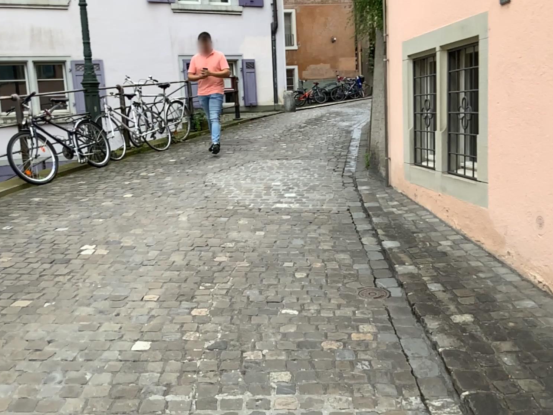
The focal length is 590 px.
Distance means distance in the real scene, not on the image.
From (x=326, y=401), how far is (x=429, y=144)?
9.99 feet

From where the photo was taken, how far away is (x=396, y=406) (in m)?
2.34

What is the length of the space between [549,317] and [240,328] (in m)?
1.51

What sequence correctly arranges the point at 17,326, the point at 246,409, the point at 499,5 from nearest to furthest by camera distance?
the point at 246,409 → the point at 17,326 → the point at 499,5

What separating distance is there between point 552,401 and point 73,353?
2036 millimetres

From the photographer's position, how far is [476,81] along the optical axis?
396 centimetres

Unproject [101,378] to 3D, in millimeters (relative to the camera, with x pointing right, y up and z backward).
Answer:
(-747, -730, -2539)

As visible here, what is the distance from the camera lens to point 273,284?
357cm

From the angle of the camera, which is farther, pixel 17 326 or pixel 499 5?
pixel 499 5

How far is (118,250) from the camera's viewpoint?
4.23 m

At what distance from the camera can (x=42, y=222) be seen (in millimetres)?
4992

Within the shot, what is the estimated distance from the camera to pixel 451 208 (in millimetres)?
4372

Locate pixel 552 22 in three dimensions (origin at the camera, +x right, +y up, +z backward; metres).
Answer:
(1.38, 0.93, -2.94)

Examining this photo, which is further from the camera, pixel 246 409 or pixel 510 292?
pixel 510 292

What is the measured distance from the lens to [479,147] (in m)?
3.88

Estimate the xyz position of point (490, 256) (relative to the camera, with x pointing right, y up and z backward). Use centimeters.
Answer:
(135, -31, -374)

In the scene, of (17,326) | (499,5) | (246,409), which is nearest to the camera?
(246,409)

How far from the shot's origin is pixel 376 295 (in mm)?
3359

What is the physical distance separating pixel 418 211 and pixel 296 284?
1.80m

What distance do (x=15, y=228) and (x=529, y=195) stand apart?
12.7 ft

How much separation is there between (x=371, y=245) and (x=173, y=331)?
5.71ft

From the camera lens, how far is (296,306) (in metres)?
3.25
